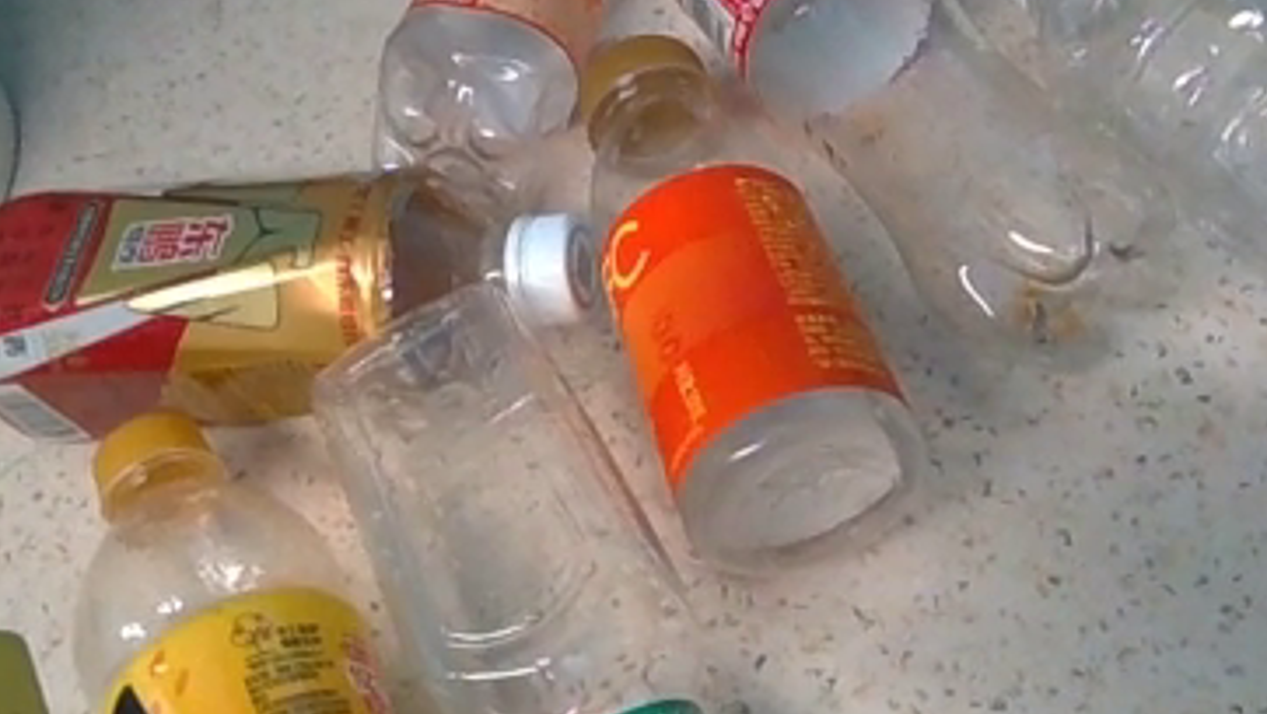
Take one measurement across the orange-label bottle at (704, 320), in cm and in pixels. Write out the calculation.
Real size ≈ 5.4 cm
Endpoints: (627, 352), (838, 266)
Apparent size = √((838 - 627)² + (352 - 266)²) = 228 px
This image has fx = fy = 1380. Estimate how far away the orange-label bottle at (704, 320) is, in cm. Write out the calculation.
Distance from the camera = focal length · real size / apparent size = 1380 · 5.4 / 228 = 32.7 cm
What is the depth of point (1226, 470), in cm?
31.9
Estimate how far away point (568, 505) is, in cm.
29.6
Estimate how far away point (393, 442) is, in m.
0.314
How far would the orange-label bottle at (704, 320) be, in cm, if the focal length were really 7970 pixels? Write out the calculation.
Distance from the camera = focal length · real size / apparent size = 7970 · 5.4 / 228 = 188.8 cm
